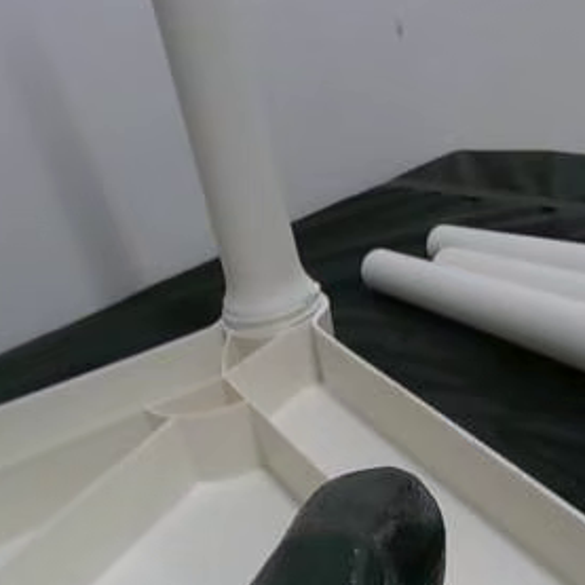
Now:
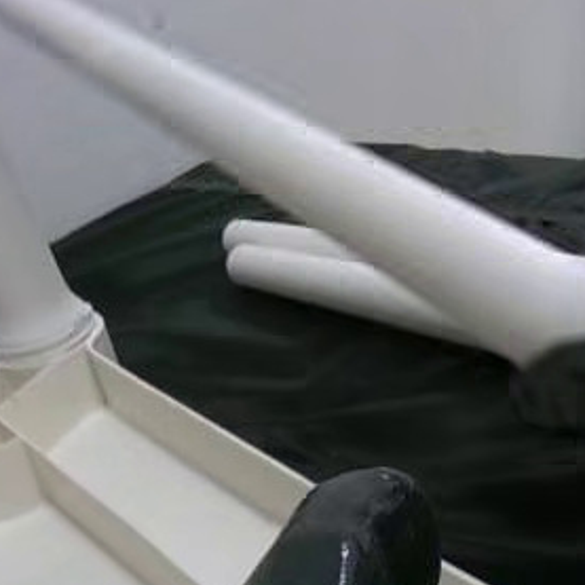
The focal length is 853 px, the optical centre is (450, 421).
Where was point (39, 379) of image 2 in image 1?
[266, 348]
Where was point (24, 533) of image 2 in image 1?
[241, 492]
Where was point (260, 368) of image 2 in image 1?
[472, 362]
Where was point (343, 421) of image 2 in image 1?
[555, 422]
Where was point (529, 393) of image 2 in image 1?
moved
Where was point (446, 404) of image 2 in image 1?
out of view
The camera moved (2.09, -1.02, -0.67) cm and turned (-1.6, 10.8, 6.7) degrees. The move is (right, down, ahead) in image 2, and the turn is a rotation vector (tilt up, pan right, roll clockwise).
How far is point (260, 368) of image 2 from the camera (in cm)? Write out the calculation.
Match in image 1: (472, 362)
Lens distortion: small
Without the rotation = (472, 362) rotated by (1.6, -10.8, -6.7) degrees = (302, 344)
Parallax in x = 302 - 260 = 42 px
Pixels from centre = 302 - 450 = -148 px
Depth = (focal length * move right - pixels from centre * move ahead) / parallax = (853 * 2.09 - (-148) * (-0.67)) / 42 = (1782.77 - 99.16) / 42 = 1683.61 / 42 = 40.1 cm
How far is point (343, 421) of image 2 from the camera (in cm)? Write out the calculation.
Match in image 1: (555, 422)
Lens distortion: small
Without the rotation = (555, 422) rotated by (1.6, -10.8, -6.7) degrees = (392, 395)
Parallax in x = 392 - 343 = 49 px
Pixels from centre = 392 - 450 = -58 px
Depth = (focal length * move right - pixels from centre * move ahead) / parallax = (853 * 2.09 - (-58) * (-0.67)) / 49 = (1782.77 - 38.86) / 49 = 1743.91 / 49 = 35.6 cm
